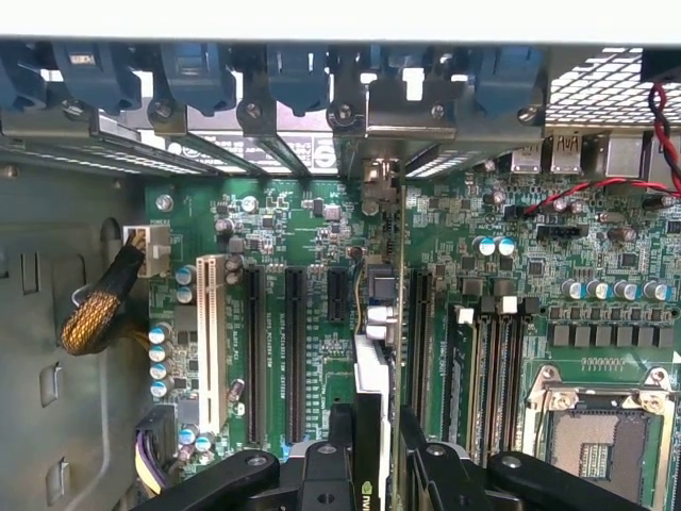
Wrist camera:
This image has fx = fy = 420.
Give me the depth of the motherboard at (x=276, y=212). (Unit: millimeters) 204 millimeters
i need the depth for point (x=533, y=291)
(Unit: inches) 8.1 inches
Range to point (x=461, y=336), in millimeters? 206 millimeters
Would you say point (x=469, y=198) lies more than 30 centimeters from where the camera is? no
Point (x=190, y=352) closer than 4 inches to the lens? no
